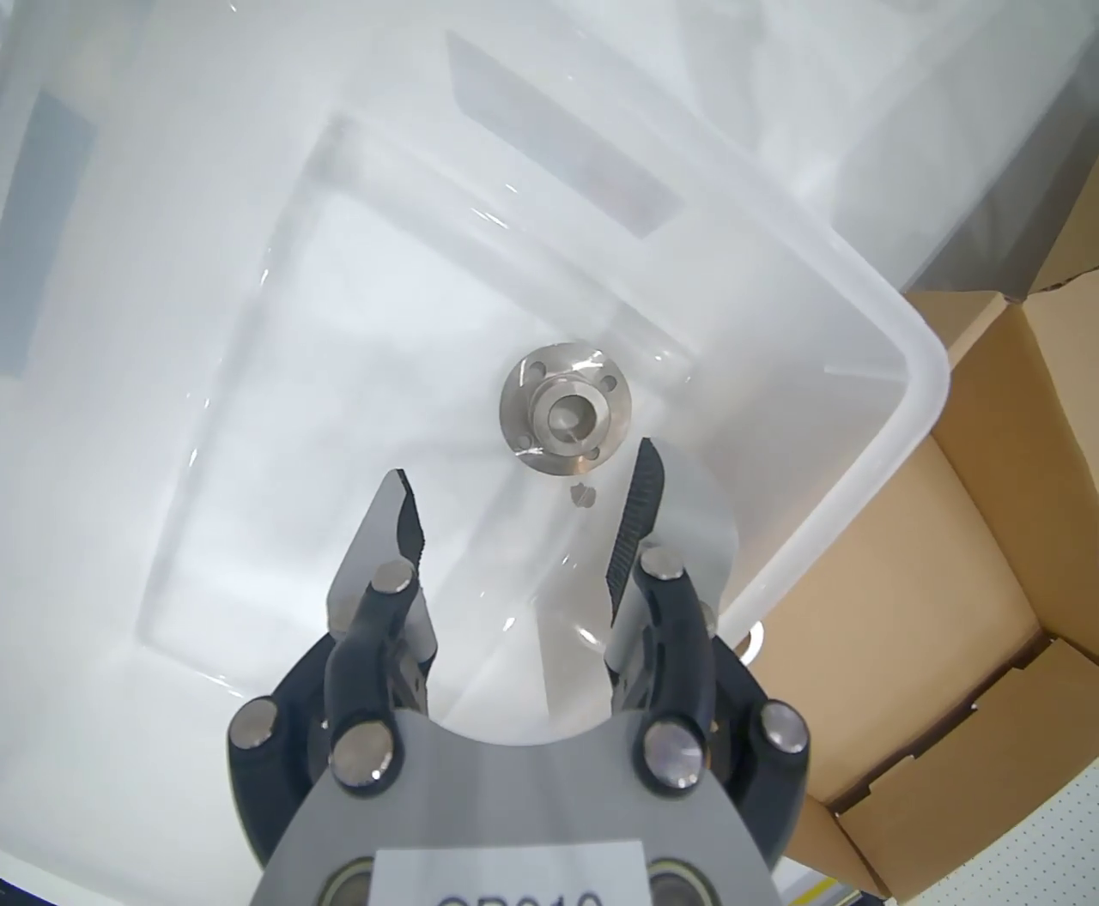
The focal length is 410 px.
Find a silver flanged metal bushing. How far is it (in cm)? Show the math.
Position in the image: (567, 397)
Endpoints: (565, 343), (565, 474)
Size in pixels = 474 - 343 = 131 px
Physical size: about 5.8 cm
Depth = focal length * physical size / size in pixels = 410 * 5.8 / 131 = 18.2 cm
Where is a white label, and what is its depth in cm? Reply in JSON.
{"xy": [578, 872], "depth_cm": 4.5}
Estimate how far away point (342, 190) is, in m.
0.154
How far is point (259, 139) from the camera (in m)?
0.146
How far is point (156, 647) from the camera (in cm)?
21.5
